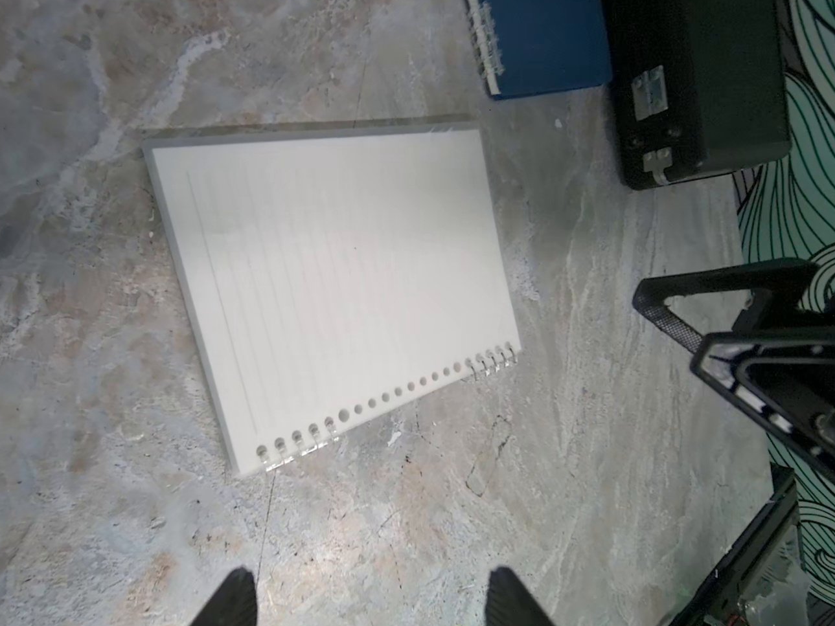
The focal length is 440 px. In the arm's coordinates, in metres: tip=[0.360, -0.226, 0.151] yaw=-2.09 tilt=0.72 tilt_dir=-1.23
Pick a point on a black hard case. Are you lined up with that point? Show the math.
Black hard case: at (690, 55)
Where the gripper would land if lowered vertically: (229, 459)
Gap right in the picture ≈ 0.333 m
Gap up in the picture ≈ 0.268 m
Picture right, in the arm's axes = (cos(yaw), sin(yaw)) = (cos(-2.09), sin(-2.09)) = (-0.496, -0.868)
Picture up, in the arm's axes = (-sin(yaw), cos(yaw)) = (0.868, -0.496)
Move = gap right · picture right + gap up · picture up = 0.333 · (-0.496, -0.868) + 0.268 · (0.868, -0.496) = (0.067, -0.422) m
Target = tip + move = (0.360, -0.226) + (0.067, -0.422) = (0.427, -0.648) m
Length of the move = √(0.067² + (-0.422)²) = 0.427 m
Lined up (within 0.02 m)? 0.427 ≥ 0.02, so no
